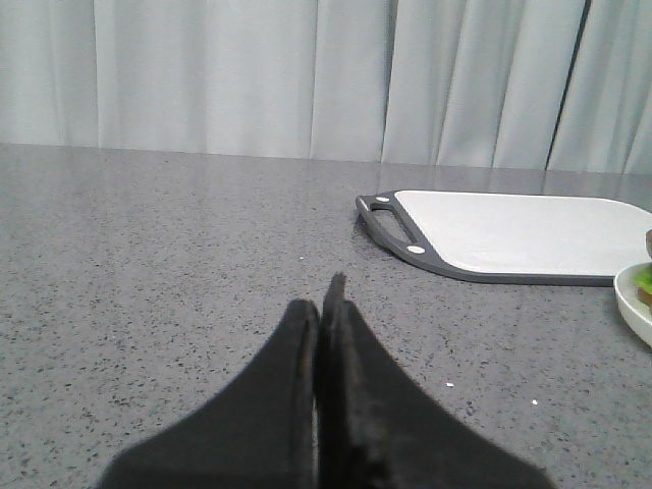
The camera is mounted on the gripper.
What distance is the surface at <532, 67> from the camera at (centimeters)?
77.0
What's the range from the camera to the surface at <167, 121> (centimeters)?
74.5
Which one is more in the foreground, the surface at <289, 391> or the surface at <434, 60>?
surface at <289, 391>
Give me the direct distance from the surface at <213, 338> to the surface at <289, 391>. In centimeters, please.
23.8
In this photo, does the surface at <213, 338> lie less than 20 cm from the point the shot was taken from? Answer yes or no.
no
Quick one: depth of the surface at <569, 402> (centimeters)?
26.5
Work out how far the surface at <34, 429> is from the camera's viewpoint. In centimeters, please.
22.3
